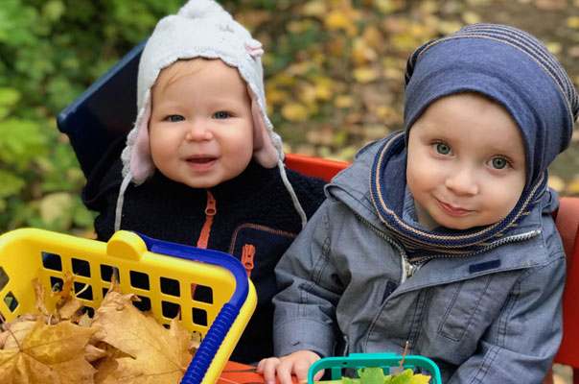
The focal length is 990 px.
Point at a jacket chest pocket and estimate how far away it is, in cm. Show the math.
Location: (260, 254)
Edges: (256, 225), (266, 300)
Size in the image = sqrt((266 - 256)^2 + (300 - 225)^2) = 76 px
True size ≈ 8.3 cm
Distance from the camera = focal length * true size / size in the image = 990 * 8.3 / 76 = 108.1 cm
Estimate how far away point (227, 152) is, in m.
1.01
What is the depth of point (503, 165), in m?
0.88
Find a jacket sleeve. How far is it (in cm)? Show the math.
Location: (308, 291)
Edges: (300, 348), (325, 201)
Size in the image = sqrt((325 - 300)^2 + (348 - 201)^2) = 149 px
True size ≈ 15.3 cm
Distance from the camera = focal length * true size / size in the image = 990 * 15.3 / 149 = 101.7 cm
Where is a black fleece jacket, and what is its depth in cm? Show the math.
Location: (230, 225)
Edges: (92, 175), (282, 252)
Size in the image = sqrt((282 - 92)^2 + (252 - 175)^2) = 205 px
True size ≈ 22.3 cm
Distance from the camera = focal length * true size / size in the image = 990 * 22.3 / 205 = 107.7 cm
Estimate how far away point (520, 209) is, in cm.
90.5
